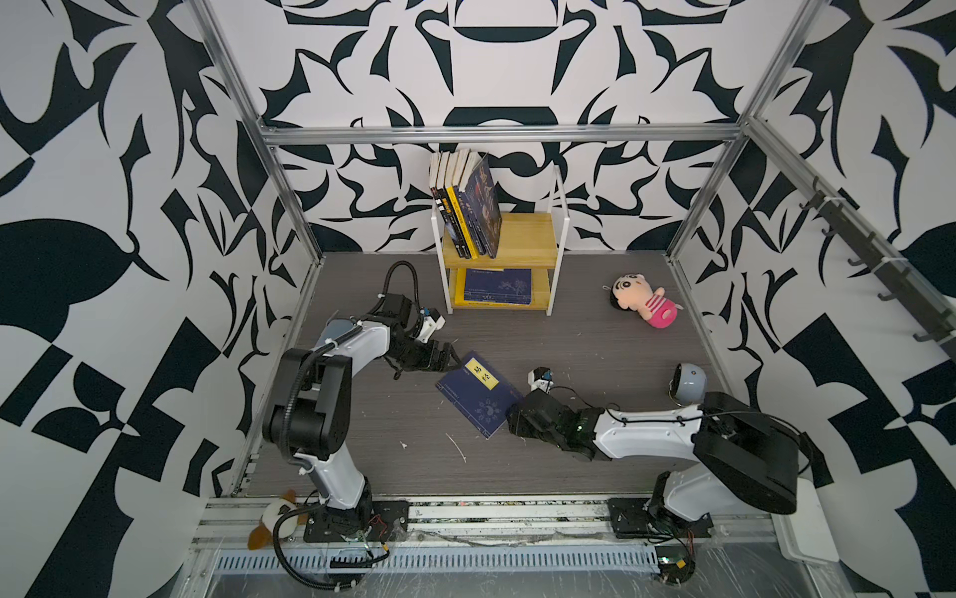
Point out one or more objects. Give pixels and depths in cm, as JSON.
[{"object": "black deer antler book", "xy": [456, 225], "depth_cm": 85.9}, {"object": "black book standing on shelf", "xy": [436, 193], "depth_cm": 79.8}]
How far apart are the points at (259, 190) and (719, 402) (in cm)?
110.1
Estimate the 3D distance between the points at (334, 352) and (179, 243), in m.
0.45
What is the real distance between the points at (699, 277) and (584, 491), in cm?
74.3
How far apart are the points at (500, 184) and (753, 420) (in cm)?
83.4
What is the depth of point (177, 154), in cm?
71.2
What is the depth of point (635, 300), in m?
1.05
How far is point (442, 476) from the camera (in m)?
0.82
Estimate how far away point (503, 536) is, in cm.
74.4
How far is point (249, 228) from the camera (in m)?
0.93
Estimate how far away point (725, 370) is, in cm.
103.6
